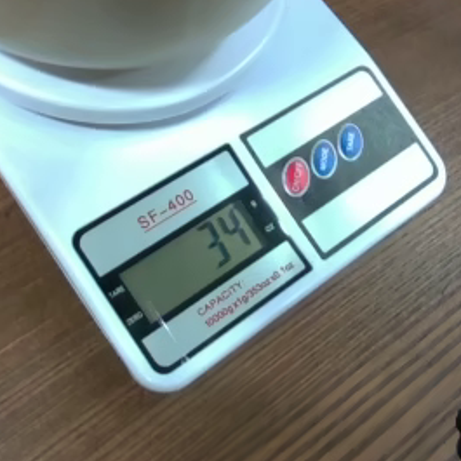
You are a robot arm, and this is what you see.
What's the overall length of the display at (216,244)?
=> 4.9 centimeters
